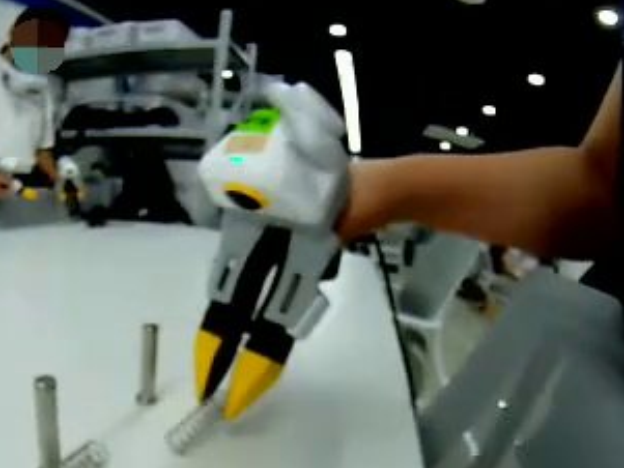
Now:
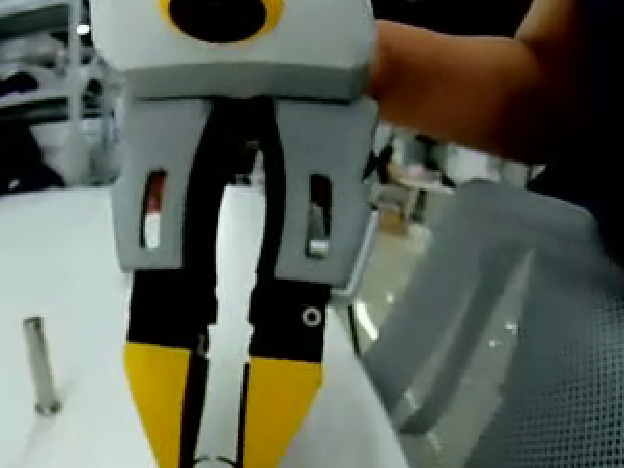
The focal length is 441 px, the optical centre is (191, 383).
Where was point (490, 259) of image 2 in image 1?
[540, 338]
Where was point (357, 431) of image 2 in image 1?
out of view
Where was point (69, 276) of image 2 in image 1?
[184, 303]
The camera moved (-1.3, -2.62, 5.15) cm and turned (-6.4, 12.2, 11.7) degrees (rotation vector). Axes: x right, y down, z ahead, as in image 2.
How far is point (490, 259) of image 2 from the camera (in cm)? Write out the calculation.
Match in image 1: (540, 338)
Lens distortion: too large to triangulate
Depth ≈ 23.2 cm
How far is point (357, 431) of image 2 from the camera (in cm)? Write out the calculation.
Match in image 1: out of view, so can't triangulate
Depth ≈ 24.5 cm
